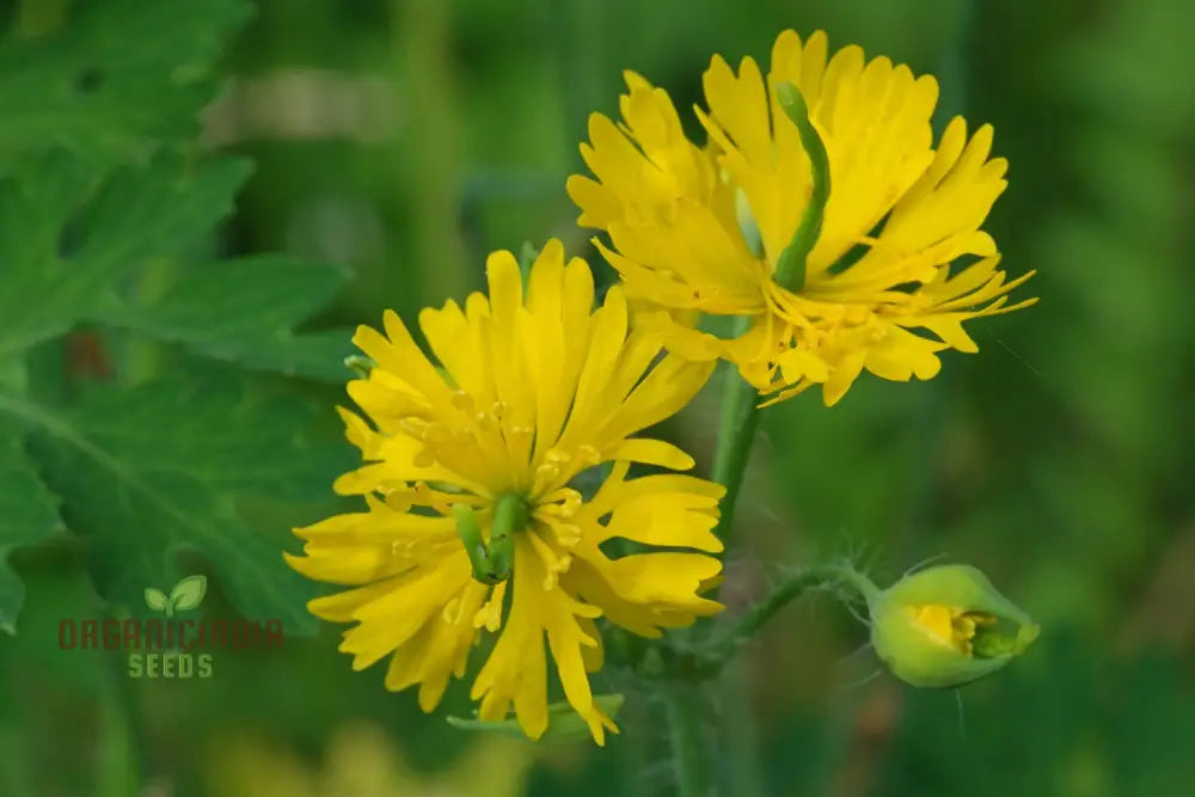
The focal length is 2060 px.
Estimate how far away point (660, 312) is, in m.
0.109
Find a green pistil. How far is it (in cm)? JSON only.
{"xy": [817, 195], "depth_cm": 11.1}
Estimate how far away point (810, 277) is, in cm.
11.6
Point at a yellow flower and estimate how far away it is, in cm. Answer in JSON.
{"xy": [525, 473], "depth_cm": 11.2}
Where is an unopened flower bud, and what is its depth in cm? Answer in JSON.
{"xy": [947, 626], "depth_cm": 10.7}
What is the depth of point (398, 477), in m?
0.110
